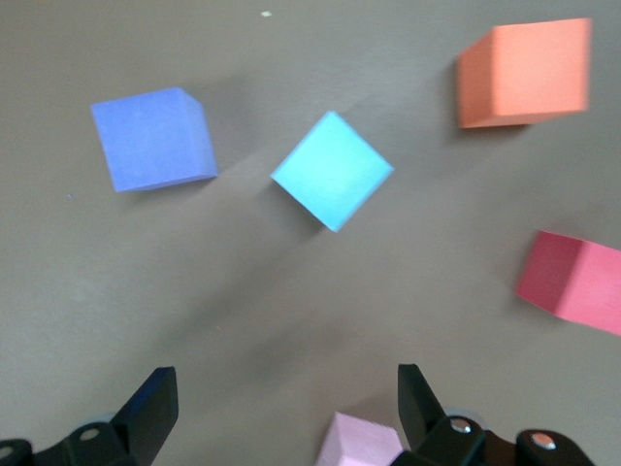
gap between jaw tips and the pink cube near (570,279)? Reply in plain English.
The distance separating the pink cube near (570,279) from the fingertips is 239 mm.
Which way to the light blue block near (333,170) from the tool tip, left or right? Reply in plain English.
The lateral correction needed for the light blue block near (333,170) is to the right.
In the direction the fingers point, how far is the light blue block near (333,170) ahead of the jaws? Reply in plain English.
The gripper's remaining advance to be level with the light blue block near (333,170) is 108 mm.
